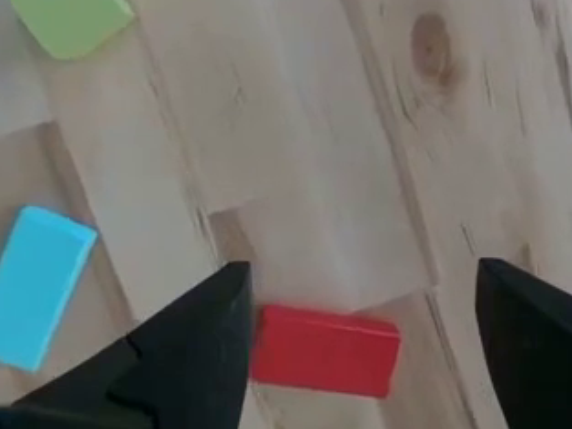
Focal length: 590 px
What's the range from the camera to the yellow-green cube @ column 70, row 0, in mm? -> Roughly 201 millimetres from the viewpoint.
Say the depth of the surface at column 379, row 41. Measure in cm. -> I'd estimate 23.9 centimetres.
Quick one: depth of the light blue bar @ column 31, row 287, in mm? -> 241 millimetres.
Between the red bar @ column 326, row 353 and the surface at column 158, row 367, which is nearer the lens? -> the surface at column 158, row 367
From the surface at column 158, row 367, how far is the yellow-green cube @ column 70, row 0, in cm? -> Around 17.1 centimetres.
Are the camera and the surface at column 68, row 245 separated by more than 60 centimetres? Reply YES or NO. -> NO
